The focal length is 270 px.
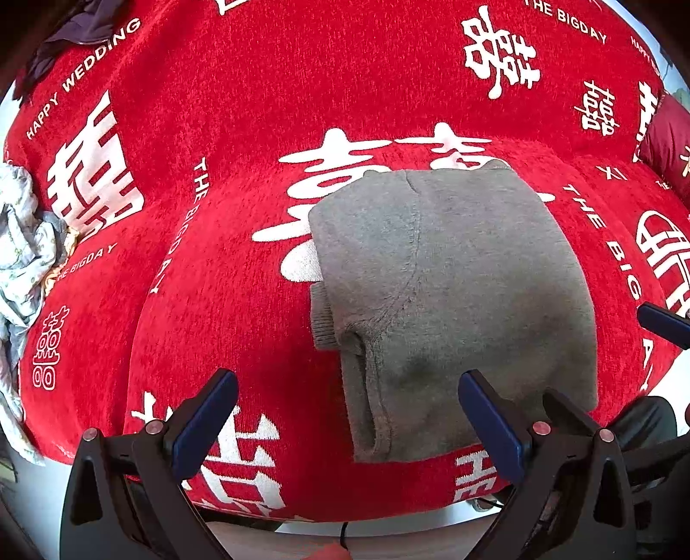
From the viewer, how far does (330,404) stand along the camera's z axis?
186mm

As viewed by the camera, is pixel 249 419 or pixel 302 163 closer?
pixel 249 419

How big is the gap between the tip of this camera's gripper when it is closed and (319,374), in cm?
7.4

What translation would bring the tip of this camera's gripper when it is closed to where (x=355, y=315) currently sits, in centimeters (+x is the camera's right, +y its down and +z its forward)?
(0.5, -2.3, 2.4)

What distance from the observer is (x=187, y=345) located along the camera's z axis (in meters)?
0.23

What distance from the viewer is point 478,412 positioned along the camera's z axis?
0.09 m

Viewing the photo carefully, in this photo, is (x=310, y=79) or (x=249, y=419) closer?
(x=249, y=419)

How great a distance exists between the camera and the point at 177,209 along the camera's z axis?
0.42 meters

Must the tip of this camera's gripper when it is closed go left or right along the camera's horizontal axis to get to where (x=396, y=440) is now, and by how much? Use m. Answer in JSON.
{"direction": "right", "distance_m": 0.028}

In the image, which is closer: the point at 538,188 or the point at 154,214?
the point at 538,188

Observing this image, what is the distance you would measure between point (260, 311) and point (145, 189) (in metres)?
0.47

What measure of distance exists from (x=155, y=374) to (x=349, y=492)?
224 millimetres

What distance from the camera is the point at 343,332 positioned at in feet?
0.50

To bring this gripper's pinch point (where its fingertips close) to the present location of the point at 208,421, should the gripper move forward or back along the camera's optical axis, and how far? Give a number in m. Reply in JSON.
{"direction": "back", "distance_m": 0.054}

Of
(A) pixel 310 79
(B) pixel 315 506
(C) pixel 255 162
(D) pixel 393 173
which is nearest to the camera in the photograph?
(B) pixel 315 506

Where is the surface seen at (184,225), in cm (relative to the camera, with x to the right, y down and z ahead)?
(-27.1, -11.5, 37.3)

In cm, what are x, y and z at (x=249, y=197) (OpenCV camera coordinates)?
(-14.0, -13.8, 34.5)

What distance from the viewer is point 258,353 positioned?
21.1 centimetres

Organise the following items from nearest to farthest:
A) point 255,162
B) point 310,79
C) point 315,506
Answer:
1. point 315,506
2. point 310,79
3. point 255,162

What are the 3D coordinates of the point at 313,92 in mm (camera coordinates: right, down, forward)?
(-53, -317, 328)

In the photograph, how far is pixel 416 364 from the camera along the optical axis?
5.83 inches

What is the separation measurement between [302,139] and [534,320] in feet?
1.36

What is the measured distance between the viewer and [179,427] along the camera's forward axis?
6.3cm

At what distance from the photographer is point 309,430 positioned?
181 mm

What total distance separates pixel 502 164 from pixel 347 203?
8.06 inches

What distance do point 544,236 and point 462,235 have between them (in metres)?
0.08

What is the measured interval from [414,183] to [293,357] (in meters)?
0.19
